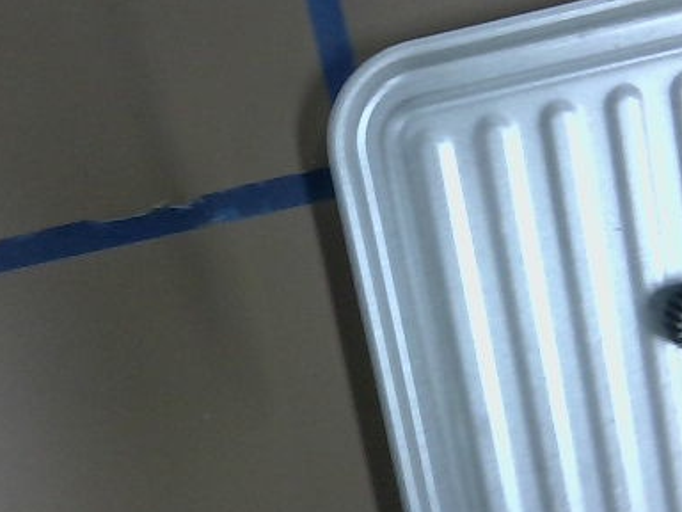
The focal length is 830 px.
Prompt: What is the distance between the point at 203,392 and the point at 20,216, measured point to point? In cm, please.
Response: ~8 centimeters.

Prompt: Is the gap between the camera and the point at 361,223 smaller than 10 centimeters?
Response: No.

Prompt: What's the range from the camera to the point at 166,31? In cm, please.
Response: ~24 centimeters.

